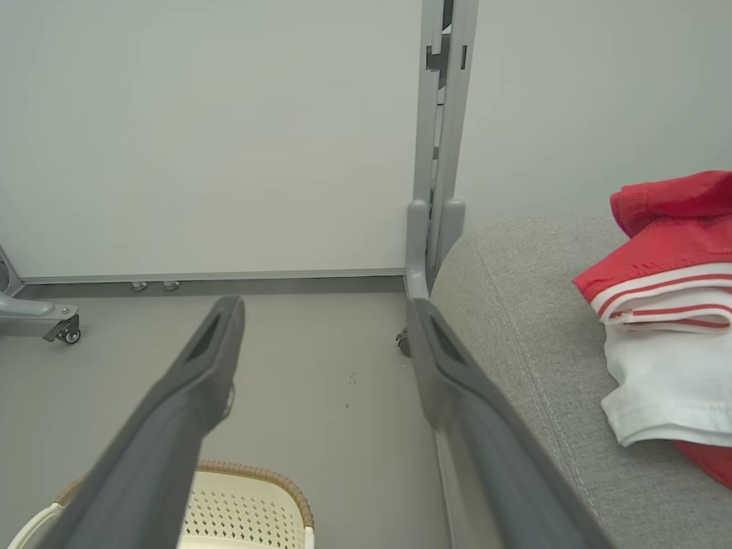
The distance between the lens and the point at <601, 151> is 77.1 cm.
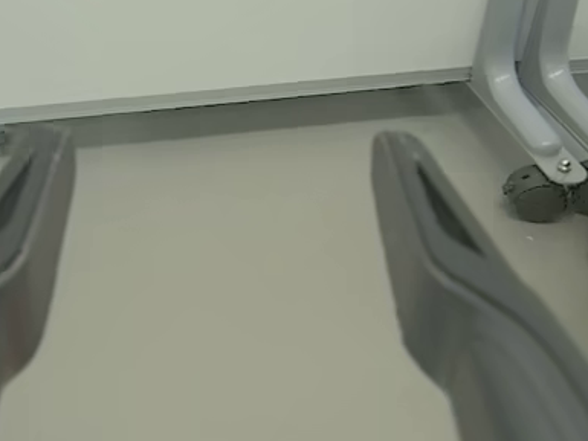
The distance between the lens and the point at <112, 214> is 79.0 cm.
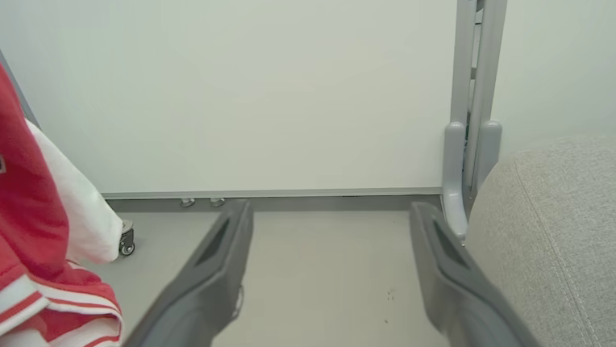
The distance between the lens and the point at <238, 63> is 79.5 cm.
